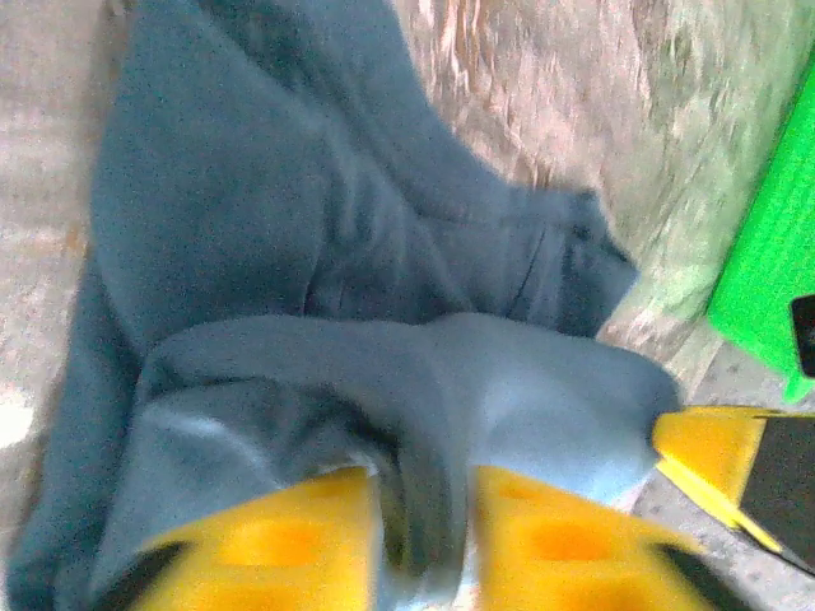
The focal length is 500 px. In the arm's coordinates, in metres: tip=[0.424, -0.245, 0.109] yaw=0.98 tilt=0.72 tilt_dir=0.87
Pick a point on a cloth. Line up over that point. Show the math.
Cloth: at (287, 196)
Going straight down, the gripper lands at: (420, 494)
Offset right in the image ≈ 0.019 m, after correcting for the viewing angle (in raw pixels, the point is left of the landing spot)
Offset up in the image ≈ 0.036 m
Image right, in the arm's axes = (cos(yaw), sin(yaw)) = (cos(0.98), sin(0.98)) = (0.557, 0.830)
Image up, in the arm's axes = (-sin(yaw), cos(yaw)) = (-0.830, 0.557)
Move = offset right * image right + offset up * image up = 0.019 * (0.557, 0.830) + 0.036 * (-0.830, 0.557) = (-0.019, 0.036) m
Target = tip + move = (0.424, -0.245) + (-0.019, 0.036) = (0.405, -0.209) m
Distance to move = sqrt((-0.019)^2 + 0.036^2) = 0.041 m
Lined up before moving (within 0.02 m)? 0.041 >= 0.02, so no
